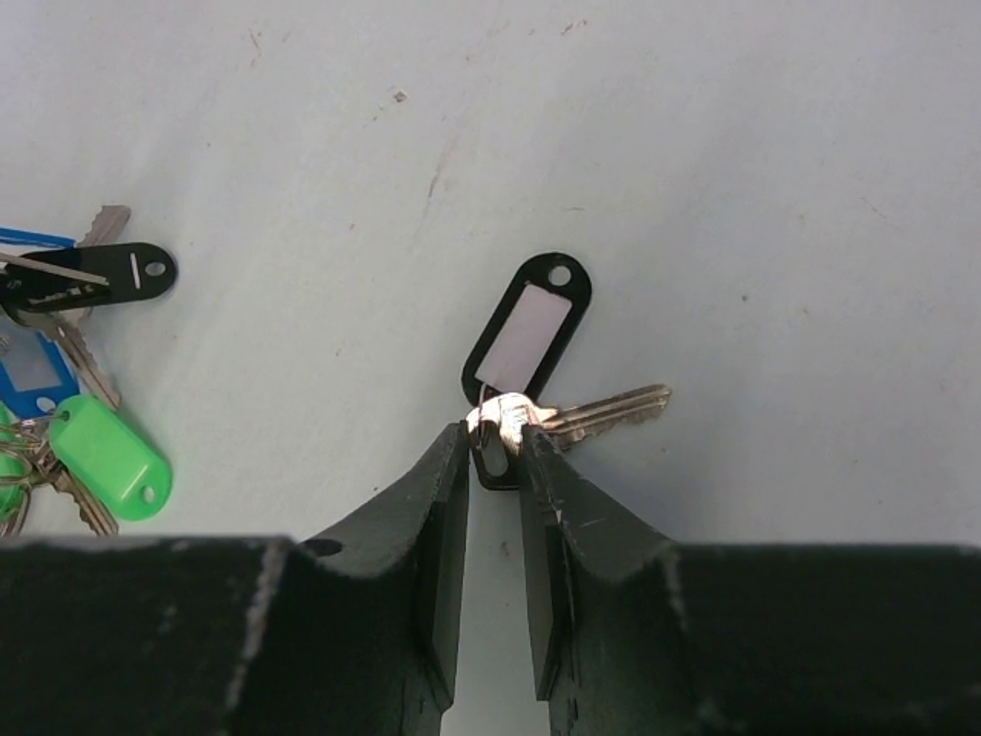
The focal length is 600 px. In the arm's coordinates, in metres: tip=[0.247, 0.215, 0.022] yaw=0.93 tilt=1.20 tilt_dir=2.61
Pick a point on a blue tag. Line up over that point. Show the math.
Blue tag: at (39, 382)
Going straight down, the gripper lands at: (501, 445)
Offset right in the picture ≈ -0.156 m
Offset up in the picture ≈ 0.027 m
Picture right, in the arm's axes = (cos(yaw), sin(yaw)) = (cos(0.93), sin(0.93)) = (0.598, 0.802)
Picture up, in the arm's axes = (-sin(yaw), cos(yaw)) = (-0.802, 0.598)
Move = offset right · picture right + offset up · picture up = -0.156 · (0.598, 0.802) + 0.027 · (-0.802, 0.598) = (-0.115, -0.109) m
Target = tip + move = (0.247, 0.215) + (-0.115, -0.109) = (0.132, 0.106) m
Length of the move = √((-0.115)² + (-0.109)²) = 0.158 m
Lined up already (within 0.02 m)? 0.158 ≥ 0.02, so no
